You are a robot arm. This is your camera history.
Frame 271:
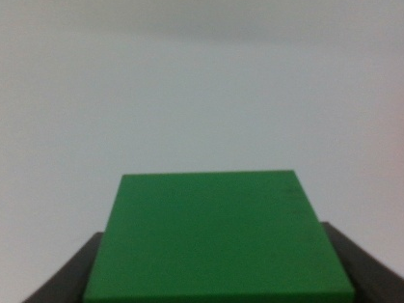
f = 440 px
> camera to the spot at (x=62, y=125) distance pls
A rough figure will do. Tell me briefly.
About 22 cm.
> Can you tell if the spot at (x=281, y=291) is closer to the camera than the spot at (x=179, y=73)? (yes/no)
Yes.
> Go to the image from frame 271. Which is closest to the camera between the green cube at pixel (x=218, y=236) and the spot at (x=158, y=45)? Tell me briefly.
The nearer one is the green cube at pixel (x=218, y=236).
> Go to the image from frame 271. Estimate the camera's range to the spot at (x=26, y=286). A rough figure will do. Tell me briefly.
About 24 cm from the camera.
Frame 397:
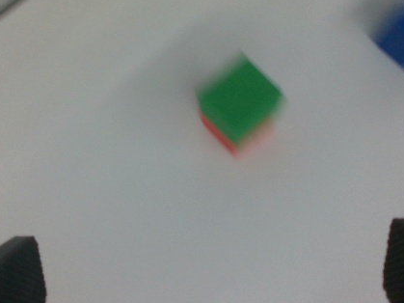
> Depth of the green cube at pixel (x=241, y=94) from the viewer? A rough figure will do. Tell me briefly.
I'd estimate 34 cm.
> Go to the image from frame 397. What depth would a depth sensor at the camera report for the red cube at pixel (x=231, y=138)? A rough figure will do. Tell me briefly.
About 38 cm from the camera.
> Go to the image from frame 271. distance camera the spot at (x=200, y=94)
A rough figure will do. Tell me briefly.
Estimated at 22 cm.
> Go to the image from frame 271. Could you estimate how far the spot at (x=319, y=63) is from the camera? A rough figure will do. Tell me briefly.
Close to 21 cm.
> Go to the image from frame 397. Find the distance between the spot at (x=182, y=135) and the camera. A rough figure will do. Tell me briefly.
Approximately 44 cm.
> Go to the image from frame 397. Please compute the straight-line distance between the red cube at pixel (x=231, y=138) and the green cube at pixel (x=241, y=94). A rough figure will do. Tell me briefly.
Looks like 5 cm.
